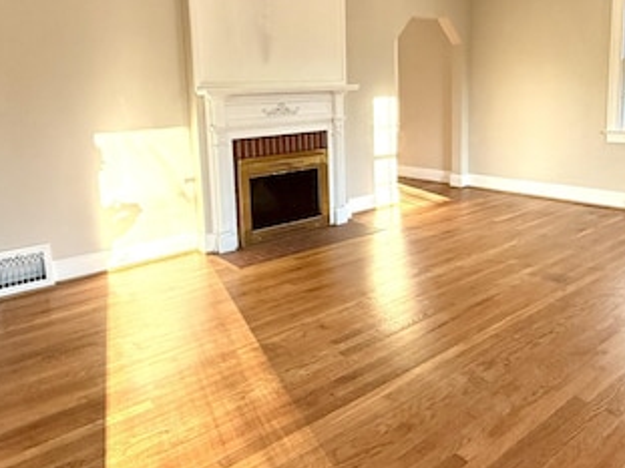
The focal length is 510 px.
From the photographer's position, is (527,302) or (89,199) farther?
(89,199)

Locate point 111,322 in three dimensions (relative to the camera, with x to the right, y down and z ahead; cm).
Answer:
(-120, 50, 310)

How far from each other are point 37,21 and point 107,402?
2570mm

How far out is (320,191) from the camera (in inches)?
194

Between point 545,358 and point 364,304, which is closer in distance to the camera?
point 545,358

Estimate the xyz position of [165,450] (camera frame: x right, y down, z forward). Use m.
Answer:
(-0.55, 0.79, 2.02)

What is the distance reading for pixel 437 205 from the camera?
564cm

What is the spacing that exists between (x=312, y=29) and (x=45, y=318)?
3.17 metres

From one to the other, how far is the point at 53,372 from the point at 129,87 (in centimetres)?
216

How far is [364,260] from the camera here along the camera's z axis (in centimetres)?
399

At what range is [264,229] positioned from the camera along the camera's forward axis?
180 inches

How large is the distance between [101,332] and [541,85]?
5.14m

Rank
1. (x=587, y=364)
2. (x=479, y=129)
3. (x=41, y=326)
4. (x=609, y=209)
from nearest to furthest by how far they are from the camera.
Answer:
1. (x=587, y=364)
2. (x=41, y=326)
3. (x=609, y=209)
4. (x=479, y=129)

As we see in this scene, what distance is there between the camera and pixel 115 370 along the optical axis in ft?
8.46

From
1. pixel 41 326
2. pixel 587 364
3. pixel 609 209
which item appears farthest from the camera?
pixel 609 209

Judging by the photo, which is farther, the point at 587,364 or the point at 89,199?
the point at 89,199

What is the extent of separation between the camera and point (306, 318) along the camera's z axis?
3.04 metres

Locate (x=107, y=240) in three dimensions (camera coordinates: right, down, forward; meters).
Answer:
(-1.57, 0.01, 3.91)

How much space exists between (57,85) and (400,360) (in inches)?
115

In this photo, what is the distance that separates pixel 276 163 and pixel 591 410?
3.09 m

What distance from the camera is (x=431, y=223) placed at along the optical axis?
4.93m

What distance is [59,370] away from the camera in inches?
102

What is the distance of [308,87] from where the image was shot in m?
4.46
